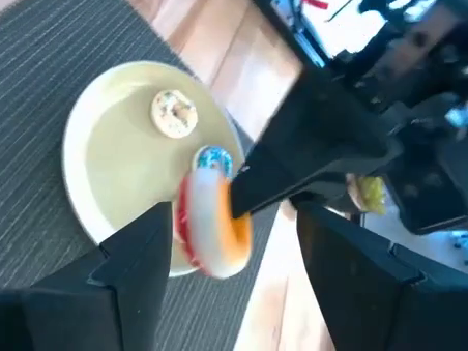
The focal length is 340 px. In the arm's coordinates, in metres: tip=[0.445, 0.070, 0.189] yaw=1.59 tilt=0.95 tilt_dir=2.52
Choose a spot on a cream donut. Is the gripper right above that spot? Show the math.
Cream donut: at (215, 235)
Going straight down, the gripper lands at: (56, 259)
Gap right in the picture ~ 0.021 m
Gap up in the picture ~ 0.003 m
Picture right, in the arm's axes = (cos(yaw), sin(yaw)) = (cos(1.59), sin(1.59)) = (-0.019, 1.000)
Picture up, in the arm's axes = (-sin(yaw), cos(yaw)) = (-1.000, -0.019)
Move = gap right * picture right + gap up * picture up = 0.021 * (-0.019, 1.000) + 0.003 * (-1.000, -0.019) = (-0.003, 0.021) m
Target = tip + move = (0.445, 0.070) + (-0.003, 0.021) = (0.442, 0.091) m
Length of the move = sqrt((-0.003)**2 + 0.021**2) = 0.021 m
Lined up (within 0.02 m)? 0.021 >= 0.02, so no
